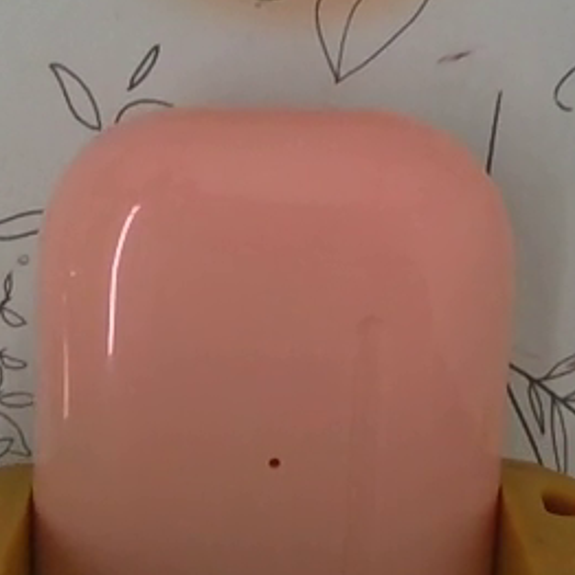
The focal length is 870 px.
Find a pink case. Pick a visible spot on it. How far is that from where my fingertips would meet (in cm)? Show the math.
Where the fingertips would meet: pixel (264, 513), depth ≈ 9.4 cm
Pink case: pixel (273, 288), depth ≈ 7.6 cm
Forward = object depth - fingertip depth = 7.6 - 9.4 = -1.8 cm
Right of the fingertips ≈ 0.1 cm
Down from the fingertips ≈ -2.6 cm
Distance = sqrt(forward^2 + right^2 + down^2) = sqrt((-1.8)^2 + 0.1^2 + (-2.6)^2) = 3.2 cm
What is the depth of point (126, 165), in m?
0.08
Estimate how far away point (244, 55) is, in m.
0.09
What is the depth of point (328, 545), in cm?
7.7
